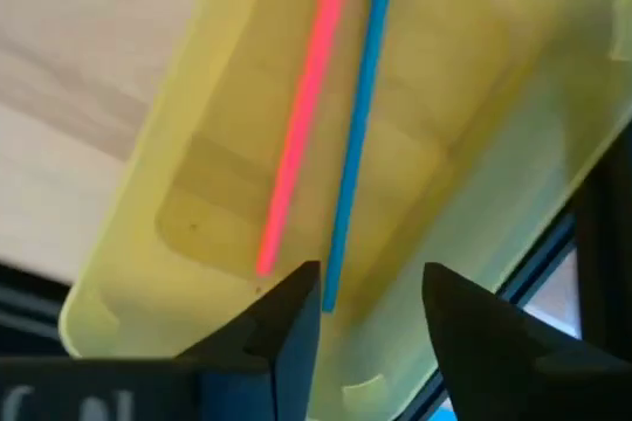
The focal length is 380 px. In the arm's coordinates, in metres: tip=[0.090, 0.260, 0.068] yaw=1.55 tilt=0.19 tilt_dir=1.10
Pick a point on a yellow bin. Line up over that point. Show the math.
Yellow bin: at (177, 222)
Where the gripper would land: (334, 176)
Offset right in the picture ≈ -0.074 m
Offset up in the picture ≈ -0.018 m
Picture right, in the arm's axes = (cos(yaw), sin(yaw)) = (cos(1.55), sin(1.55)) = (0.021, 1.000)
Picture up, in the arm's axes = (-sin(yaw), cos(yaw)) = (-1.000, 0.021)
Move = offset right × picture right + offset up × picture up = -0.074 × (0.021, 1.000) + (-0.018) × (-1.000, 0.021) = (0.016, -0.074) m
Target = tip + move = (0.090, 0.260) + (0.016, -0.074) = (0.106, 0.186) m
Length of the move = √(0.016² + (-0.074)²) = 0.076 m
Already lined up (within 0.02 m)? 0.076 ≥ 0.02, so no
